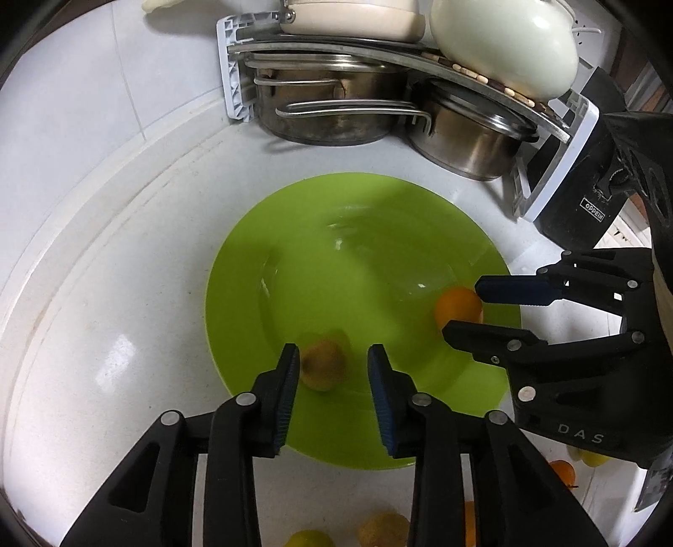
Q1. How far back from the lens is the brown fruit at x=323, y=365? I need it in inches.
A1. approximately 5.1 inches

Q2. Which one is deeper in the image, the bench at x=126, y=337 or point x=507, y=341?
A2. the bench at x=126, y=337

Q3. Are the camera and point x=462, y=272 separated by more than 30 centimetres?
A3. no

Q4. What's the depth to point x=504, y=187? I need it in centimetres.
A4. approximately 27.1 centimetres

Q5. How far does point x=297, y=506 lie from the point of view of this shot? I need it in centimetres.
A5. approximately 10.8 centimetres

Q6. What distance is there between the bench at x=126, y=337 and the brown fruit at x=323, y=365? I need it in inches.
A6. approximately 6.1 inches

